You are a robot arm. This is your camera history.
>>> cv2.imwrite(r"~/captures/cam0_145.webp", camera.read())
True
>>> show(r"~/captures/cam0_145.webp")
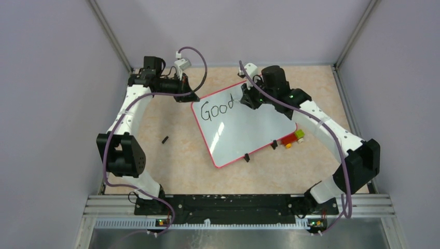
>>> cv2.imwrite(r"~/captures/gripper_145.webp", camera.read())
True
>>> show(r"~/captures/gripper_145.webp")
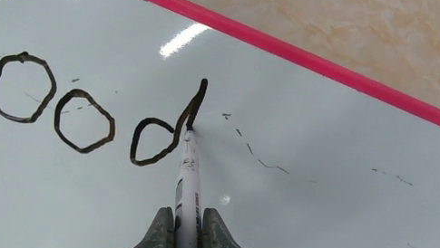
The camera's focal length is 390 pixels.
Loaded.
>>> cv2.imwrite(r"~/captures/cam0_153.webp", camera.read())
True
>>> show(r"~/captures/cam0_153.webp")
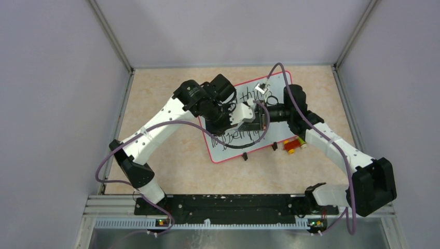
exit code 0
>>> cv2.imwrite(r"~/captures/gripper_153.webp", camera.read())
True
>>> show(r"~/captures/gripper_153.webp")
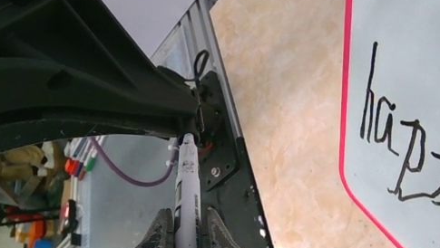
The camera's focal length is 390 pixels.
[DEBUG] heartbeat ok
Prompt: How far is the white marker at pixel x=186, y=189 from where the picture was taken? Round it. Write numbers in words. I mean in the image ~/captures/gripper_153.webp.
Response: Fifteen centimetres

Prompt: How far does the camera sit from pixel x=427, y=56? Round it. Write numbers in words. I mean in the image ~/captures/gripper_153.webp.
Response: Twenty-two centimetres

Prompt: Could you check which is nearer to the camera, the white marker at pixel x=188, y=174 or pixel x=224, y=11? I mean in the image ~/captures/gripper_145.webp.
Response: The white marker at pixel x=188, y=174

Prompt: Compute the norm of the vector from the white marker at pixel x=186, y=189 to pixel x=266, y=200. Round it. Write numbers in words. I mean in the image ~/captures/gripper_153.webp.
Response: Thirty-four centimetres

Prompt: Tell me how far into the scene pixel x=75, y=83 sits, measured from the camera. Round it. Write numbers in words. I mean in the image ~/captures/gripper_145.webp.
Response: Nineteen centimetres

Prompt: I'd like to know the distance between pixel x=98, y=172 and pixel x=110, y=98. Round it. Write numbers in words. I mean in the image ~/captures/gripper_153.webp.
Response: Seventy-nine centimetres

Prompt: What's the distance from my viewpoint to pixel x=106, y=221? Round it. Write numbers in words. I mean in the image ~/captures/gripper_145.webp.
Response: Twenty-two centimetres

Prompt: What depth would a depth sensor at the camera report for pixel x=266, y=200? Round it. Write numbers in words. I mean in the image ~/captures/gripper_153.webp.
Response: Forty-seven centimetres

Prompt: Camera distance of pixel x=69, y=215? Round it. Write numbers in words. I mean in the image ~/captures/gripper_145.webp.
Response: Twenty-two centimetres

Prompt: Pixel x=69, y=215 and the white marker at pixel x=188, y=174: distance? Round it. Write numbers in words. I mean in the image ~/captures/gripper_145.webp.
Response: Ten centimetres

